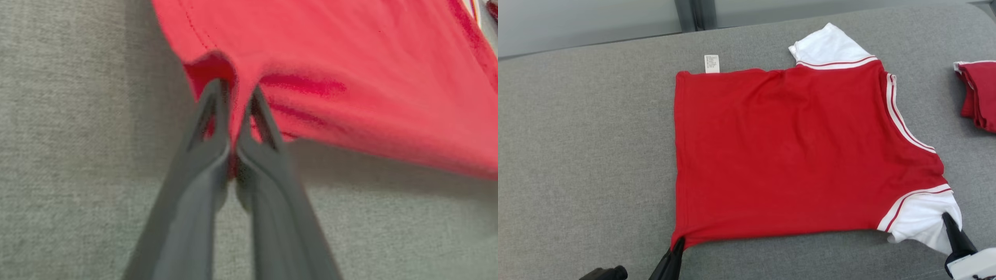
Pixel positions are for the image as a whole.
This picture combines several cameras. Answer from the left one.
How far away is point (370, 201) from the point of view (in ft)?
0.775

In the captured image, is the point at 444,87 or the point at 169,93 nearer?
the point at 169,93

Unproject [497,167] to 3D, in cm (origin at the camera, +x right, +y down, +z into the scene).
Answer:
(15.9, 1.7, 27.1)

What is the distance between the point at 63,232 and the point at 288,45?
137 millimetres

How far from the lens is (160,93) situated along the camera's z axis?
6.50 inches

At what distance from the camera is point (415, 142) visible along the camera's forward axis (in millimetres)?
227

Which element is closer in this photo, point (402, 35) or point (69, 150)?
point (69, 150)

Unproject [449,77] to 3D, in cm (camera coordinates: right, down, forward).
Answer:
(15.8, -5.0, 32.3)

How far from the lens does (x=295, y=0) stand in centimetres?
23.4

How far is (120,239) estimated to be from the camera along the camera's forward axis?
5.72 inches

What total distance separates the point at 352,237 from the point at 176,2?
148mm

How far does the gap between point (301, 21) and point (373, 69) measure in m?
0.059

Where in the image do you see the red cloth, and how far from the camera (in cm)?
(317,1), 24.4 cm

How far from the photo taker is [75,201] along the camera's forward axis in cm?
13.7

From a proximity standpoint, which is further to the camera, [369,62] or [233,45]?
[369,62]

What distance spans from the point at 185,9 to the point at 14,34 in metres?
0.071

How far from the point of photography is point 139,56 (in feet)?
0.534

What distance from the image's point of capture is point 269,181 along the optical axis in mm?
80
